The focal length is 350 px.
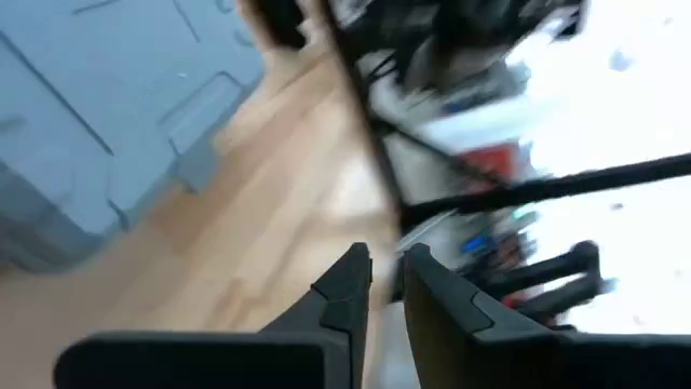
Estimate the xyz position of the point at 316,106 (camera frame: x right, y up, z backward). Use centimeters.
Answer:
(-4.1, 11.9, -45.7)

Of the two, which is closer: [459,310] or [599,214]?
[459,310]

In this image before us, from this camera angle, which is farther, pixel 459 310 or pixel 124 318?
pixel 124 318

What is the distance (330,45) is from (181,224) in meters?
0.436

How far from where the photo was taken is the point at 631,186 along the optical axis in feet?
1.934

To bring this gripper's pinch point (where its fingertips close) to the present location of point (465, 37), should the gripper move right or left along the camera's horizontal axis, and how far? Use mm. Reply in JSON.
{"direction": "right", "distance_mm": 88}

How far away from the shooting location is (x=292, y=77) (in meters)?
0.412

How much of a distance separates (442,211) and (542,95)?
289.9cm

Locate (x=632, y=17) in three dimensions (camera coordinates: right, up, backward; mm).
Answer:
(2270, 1436, -2767)

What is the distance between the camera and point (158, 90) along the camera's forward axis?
17.0 cm

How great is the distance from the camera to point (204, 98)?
0.648 ft

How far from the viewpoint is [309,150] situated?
0.409 m

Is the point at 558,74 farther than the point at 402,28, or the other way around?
the point at 558,74

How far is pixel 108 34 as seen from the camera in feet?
0.499

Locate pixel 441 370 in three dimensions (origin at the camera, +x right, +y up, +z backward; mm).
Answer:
(18, -34, -68)

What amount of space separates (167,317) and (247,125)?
0.174 m

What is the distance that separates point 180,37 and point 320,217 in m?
0.243

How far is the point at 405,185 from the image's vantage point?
765 millimetres

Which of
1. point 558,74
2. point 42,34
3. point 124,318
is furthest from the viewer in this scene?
point 558,74

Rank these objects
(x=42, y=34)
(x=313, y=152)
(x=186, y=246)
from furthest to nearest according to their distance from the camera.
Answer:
(x=313, y=152) → (x=186, y=246) → (x=42, y=34)

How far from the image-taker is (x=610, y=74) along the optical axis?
2819 millimetres

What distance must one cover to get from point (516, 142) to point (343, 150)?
2.985 m

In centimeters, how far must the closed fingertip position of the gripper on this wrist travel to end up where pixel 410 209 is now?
65.0

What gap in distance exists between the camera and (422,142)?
0.706 meters

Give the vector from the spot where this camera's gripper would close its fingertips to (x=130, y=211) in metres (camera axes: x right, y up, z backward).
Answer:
(-0.099, 0.013, -0.033)

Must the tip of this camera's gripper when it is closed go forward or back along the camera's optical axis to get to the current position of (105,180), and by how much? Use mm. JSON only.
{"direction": "forward", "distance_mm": 27}

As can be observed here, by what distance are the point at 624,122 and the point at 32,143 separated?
138.49 inches
